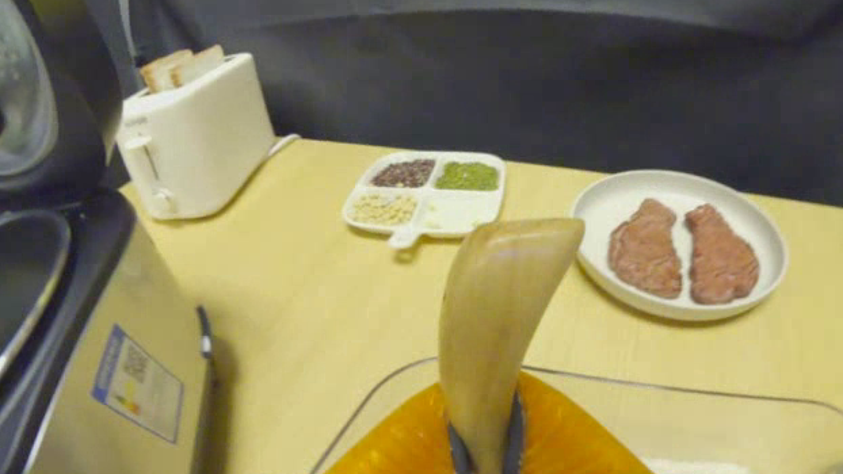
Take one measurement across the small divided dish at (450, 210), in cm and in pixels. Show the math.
Physical size ≈ 16.8 cm
Edge pixels: (346, 200), (502, 200)
Apparent size = 502 - 346 = 156 px
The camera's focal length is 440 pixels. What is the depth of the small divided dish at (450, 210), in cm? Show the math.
Depth = focal length * physical size / apparent size = 440 * 16.8 / 156 = 47.4 cm
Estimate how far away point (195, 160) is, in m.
0.401
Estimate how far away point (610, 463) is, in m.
0.083
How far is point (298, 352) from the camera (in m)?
0.295
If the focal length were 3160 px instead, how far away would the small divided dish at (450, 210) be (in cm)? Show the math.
Depth = focal length * physical size / apparent size = 3160 * 16.8 / 156 = 340.3 cm
